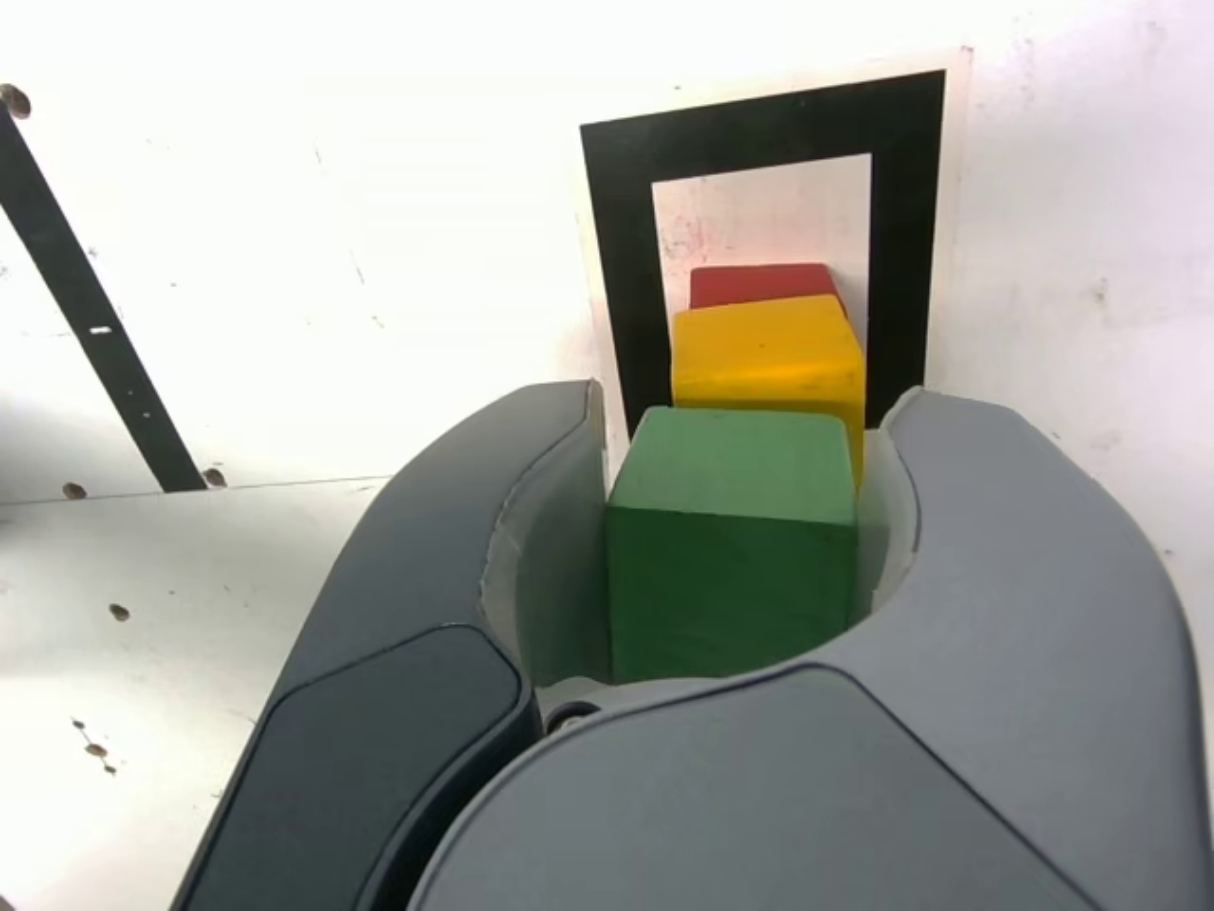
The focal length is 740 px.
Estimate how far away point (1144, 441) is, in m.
0.238
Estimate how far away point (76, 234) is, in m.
0.240
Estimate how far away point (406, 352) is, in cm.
25.0
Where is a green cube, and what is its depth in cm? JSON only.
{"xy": [697, 558], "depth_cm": 12.0}
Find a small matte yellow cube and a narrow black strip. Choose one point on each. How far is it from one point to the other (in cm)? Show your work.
Small matte yellow cube: pixel (765, 355), depth ≈ 16.3 cm
Narrow black strip: pixel (69, 285), depth ≈ 25.0 cm
Gap across the image ≈ 22.0 cm
Depth gap = 25.0 − 16.3 = 8.7 cm
Total distance = √(gap across the image² + depth gap²) = √(22.0² + 8.7²) = 23.7 cm
